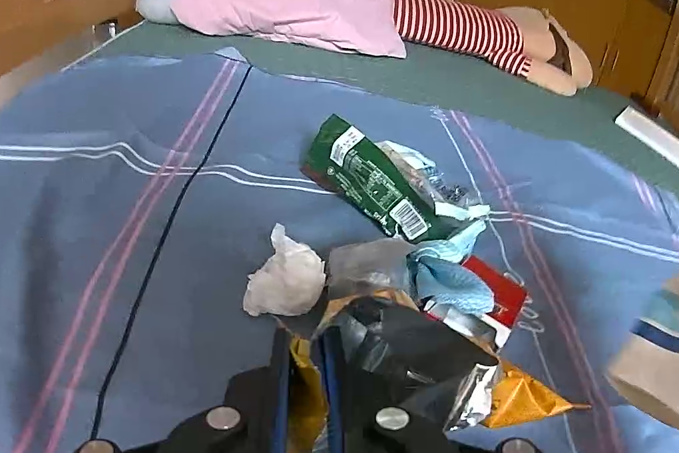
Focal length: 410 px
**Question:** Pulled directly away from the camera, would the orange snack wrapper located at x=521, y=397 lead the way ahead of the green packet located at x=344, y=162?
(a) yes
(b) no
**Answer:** b

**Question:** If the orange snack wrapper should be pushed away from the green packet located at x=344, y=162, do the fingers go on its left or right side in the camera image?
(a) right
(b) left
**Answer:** b

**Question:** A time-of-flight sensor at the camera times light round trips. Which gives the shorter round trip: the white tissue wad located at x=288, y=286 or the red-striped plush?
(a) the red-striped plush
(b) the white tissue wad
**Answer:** b

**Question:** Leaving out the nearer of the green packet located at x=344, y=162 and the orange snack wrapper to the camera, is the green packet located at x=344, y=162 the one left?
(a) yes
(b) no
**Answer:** a

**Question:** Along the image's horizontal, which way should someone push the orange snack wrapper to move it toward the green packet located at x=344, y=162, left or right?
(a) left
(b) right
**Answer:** a

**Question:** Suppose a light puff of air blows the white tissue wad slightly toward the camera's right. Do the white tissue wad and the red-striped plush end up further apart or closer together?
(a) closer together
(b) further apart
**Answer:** a

